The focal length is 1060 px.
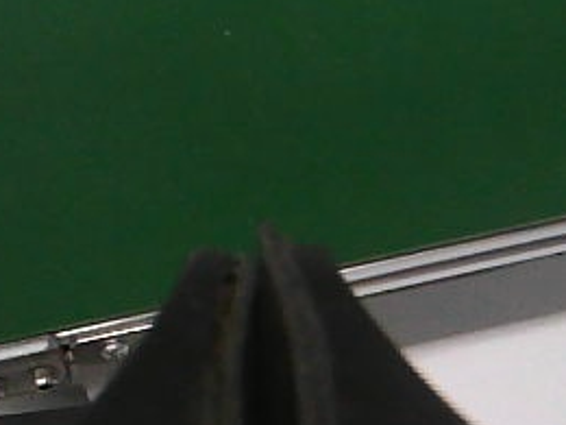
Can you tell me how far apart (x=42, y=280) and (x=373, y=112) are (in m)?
0.116

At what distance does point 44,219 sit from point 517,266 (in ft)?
0.485

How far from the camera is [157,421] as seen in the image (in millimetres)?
82

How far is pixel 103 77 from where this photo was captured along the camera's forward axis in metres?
0.354

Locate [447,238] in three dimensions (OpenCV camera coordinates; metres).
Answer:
(0.049, 0.007, 0.323)

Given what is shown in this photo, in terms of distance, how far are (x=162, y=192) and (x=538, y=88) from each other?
0.414ft

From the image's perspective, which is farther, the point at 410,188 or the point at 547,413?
the point at 547,413

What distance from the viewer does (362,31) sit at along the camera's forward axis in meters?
0.360

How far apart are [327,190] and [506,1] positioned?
0.097 m

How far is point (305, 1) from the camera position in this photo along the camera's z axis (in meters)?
0.367

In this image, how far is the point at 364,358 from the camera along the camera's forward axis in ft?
0.304

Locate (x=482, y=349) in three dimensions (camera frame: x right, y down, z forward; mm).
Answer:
(69, 46, 381)

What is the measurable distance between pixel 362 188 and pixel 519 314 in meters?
0.089

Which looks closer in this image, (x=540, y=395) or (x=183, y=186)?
(x=183, y=186)

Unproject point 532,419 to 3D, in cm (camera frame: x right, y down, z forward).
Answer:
(8.2, 6.7, 36.9)

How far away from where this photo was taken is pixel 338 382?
88 mm

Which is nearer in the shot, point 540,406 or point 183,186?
point 183,186

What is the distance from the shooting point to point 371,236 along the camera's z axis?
324 millimetres

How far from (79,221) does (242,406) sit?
23.9 centimetres

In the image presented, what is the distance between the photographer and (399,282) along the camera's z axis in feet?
1.088

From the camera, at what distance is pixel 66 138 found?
34.2 centimetres
